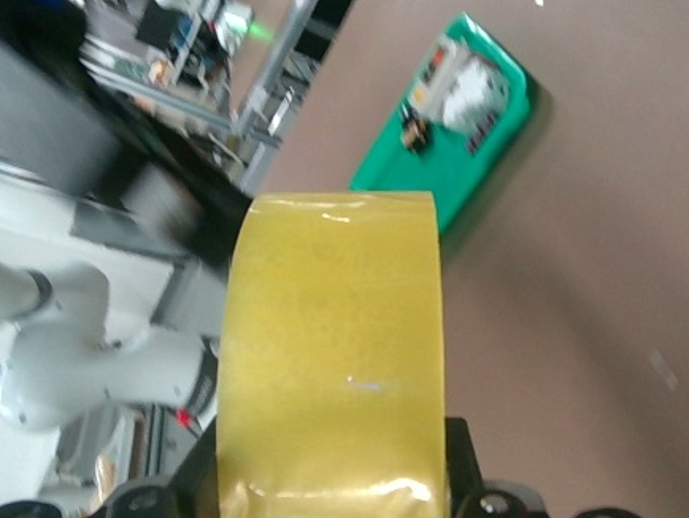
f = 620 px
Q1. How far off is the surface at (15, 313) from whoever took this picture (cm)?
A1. 81.3 cm, roughly.

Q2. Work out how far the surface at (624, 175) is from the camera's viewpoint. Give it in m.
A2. About 0.504 m.

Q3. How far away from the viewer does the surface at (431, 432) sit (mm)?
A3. The surface at (431, 432) sits about 130 mm away.

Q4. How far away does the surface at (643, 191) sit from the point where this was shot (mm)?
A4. I'd estimate 482 mm.

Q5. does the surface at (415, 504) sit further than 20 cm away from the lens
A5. no

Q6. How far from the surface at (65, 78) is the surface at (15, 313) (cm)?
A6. Approximately 67.9 cm.

